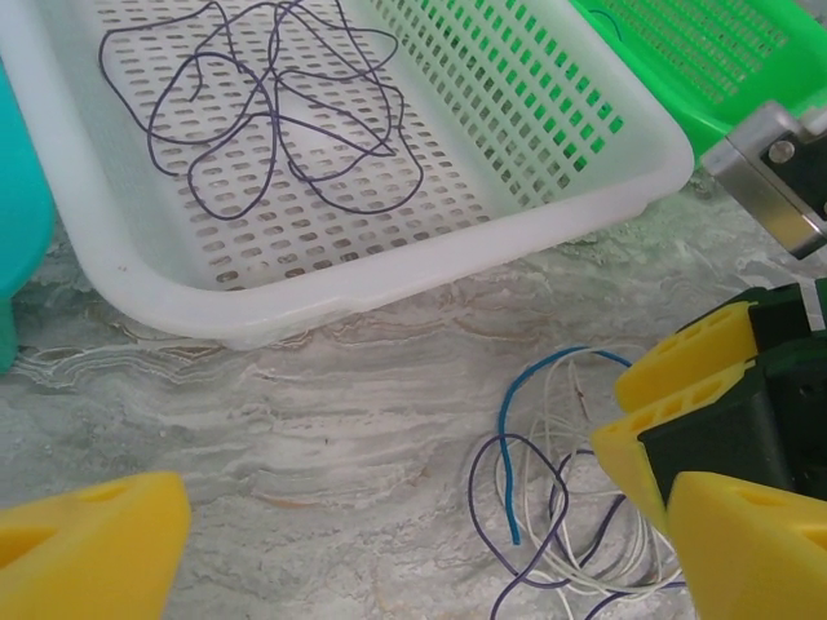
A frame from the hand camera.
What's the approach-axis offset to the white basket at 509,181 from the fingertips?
25.8 centimetres
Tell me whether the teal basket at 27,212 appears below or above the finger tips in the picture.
above
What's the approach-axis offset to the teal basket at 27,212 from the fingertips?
5.9 centimetres
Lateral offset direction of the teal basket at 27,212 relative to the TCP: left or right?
left
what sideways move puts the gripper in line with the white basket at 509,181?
5.3 centimetres right
